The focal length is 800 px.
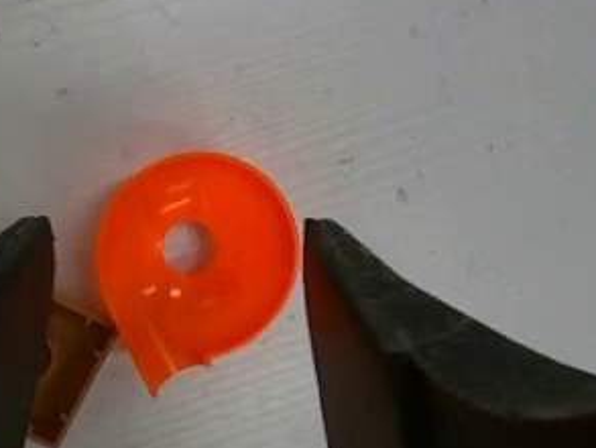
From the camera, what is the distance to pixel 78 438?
0.637 ft

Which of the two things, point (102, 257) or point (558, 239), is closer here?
point (102, 257)

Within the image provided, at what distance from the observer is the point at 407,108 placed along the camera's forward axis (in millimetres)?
215

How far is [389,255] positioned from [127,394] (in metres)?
0.077

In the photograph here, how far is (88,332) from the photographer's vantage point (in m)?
0.181

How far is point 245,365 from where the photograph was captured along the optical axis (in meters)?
0.208

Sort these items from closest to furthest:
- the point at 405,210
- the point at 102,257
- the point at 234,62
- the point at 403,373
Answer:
the point at 403,373, the point at 102,257, the point at 234,62, the point at 405,210

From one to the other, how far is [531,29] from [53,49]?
0.432 ft

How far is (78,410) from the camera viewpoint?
0.633 ft

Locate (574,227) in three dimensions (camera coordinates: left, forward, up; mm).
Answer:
(-79, 240, 0)

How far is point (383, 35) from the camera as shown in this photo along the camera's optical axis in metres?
0.210

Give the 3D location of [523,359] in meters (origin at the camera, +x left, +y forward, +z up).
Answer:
(-0.023, 0.086, -0.014)

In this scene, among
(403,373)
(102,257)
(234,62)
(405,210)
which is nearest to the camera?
(403,373)

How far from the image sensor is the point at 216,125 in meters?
0.196

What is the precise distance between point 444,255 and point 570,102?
0.058 metres

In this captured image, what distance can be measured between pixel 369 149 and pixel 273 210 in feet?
0.124

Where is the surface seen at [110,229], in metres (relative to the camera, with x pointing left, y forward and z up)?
(0.042, 0.175, -0.001)

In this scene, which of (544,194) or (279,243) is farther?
(544,194)

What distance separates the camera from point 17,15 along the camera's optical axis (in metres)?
0.175

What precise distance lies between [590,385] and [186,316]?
0.407 feet

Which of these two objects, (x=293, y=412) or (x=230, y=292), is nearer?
(x=230, y=292)

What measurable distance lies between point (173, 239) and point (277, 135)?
0.037m

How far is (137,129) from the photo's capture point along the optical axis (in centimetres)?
18.9
